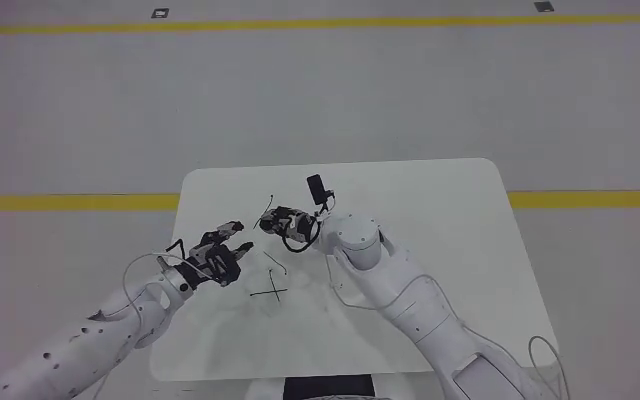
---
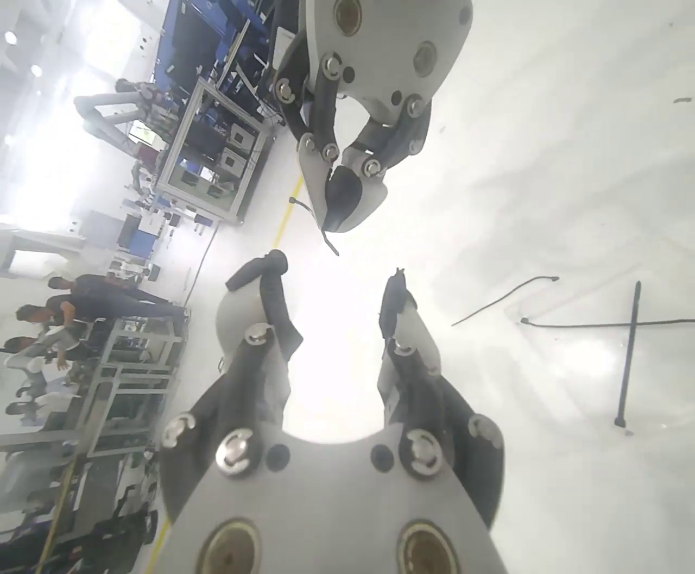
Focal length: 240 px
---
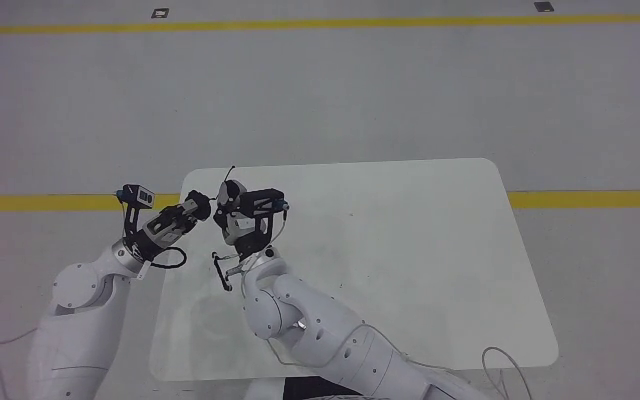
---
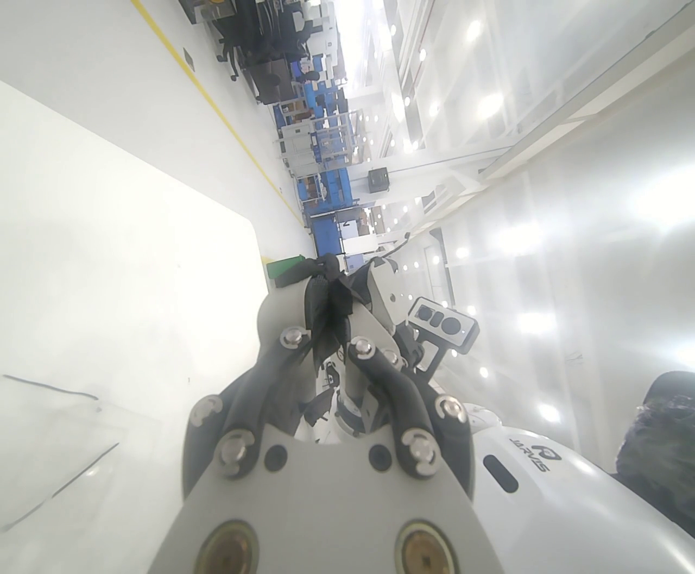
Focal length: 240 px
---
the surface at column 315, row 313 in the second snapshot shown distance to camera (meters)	0.45
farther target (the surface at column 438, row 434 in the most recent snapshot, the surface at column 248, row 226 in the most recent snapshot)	surface at column 248, row 226 in the most recent snapshot
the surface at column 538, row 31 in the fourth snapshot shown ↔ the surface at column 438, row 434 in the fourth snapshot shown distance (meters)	5.84
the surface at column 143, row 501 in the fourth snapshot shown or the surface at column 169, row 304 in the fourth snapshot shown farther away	surface at column 169, row 304 in the fourth snapshot shown
